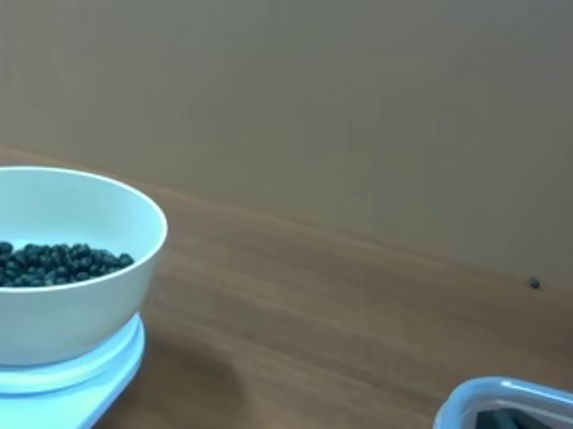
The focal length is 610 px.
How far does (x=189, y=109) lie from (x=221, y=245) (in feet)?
0.55

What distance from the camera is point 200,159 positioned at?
0.67m

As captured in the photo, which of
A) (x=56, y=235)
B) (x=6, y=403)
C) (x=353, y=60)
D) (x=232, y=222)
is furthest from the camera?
(x=232, y=222)

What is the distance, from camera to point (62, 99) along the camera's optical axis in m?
0.69

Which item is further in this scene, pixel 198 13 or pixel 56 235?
pixel 198 13

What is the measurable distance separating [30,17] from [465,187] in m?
0.51

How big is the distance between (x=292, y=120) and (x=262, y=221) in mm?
109

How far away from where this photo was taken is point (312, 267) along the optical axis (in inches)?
22.29

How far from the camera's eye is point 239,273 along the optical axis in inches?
21.08

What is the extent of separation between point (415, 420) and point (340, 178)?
287mm

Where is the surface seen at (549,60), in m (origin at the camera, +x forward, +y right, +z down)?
(0.548, 0.219, -0.130)

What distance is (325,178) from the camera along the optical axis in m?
0.64

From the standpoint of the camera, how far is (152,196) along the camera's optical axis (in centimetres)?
65.6

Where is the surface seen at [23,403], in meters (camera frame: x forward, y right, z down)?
(0.311, -0.143, 0.103)

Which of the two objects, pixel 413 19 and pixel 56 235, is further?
pixel 413 19

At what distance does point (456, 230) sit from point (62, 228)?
381 millimetres

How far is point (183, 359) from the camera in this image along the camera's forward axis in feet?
1.35

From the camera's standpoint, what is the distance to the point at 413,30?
56.7cm

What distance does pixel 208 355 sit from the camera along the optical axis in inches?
16.58

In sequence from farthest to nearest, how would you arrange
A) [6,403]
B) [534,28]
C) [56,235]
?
[534,28] > [56,235] > [6,403]

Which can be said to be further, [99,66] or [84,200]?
[99,66]

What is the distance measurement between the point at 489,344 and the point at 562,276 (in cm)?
15.0

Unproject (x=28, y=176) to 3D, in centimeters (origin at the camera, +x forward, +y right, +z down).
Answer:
(40.8, -18.3, -2.7)
